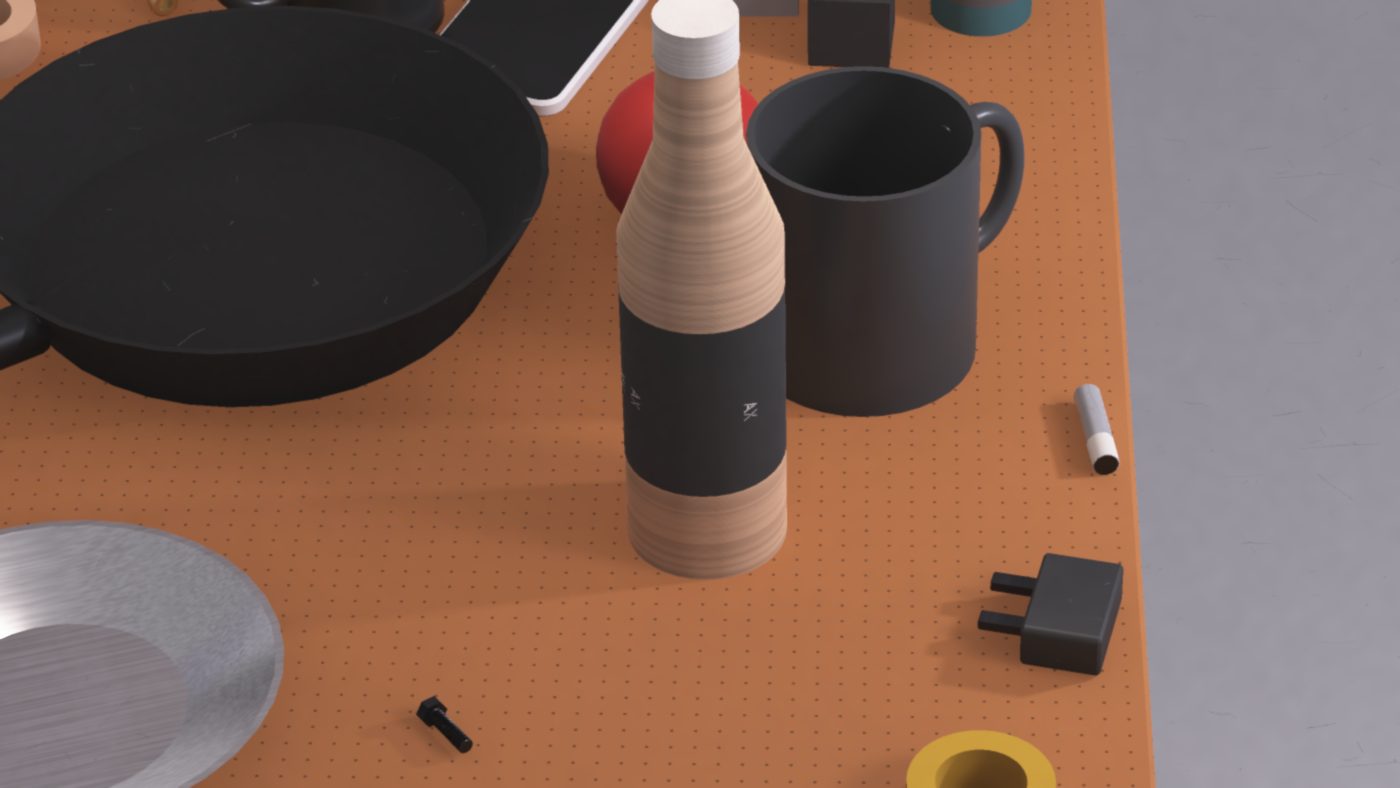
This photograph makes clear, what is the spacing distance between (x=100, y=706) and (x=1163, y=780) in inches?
45.81

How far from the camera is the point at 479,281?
1716mm

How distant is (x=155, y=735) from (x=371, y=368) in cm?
21.0

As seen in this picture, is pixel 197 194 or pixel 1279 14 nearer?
pixel 197 194

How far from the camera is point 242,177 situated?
1.834m

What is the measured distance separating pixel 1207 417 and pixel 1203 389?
1.17 inches

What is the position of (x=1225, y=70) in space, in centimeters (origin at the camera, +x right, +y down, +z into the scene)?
(38.4, -23.6, 321.3)

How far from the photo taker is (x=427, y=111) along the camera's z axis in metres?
1.842

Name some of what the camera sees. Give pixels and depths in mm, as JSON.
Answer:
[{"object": "bolt", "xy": [443, 723], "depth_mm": 1564}, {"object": "plug", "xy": [1062, 612], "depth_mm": 1587}]

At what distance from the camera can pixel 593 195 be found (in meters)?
1.826

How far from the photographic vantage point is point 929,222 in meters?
1.658

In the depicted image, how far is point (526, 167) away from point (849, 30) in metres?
0.179

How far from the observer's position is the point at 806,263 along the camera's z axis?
5.475ft

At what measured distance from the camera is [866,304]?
167.3 cm

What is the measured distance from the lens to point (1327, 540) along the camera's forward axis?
2.797 meters

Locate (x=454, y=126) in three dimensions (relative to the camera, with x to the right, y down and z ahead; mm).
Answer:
(-102, -111, 1833)

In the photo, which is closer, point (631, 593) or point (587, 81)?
point (631, 593)

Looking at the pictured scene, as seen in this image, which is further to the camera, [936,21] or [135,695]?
[936,21]
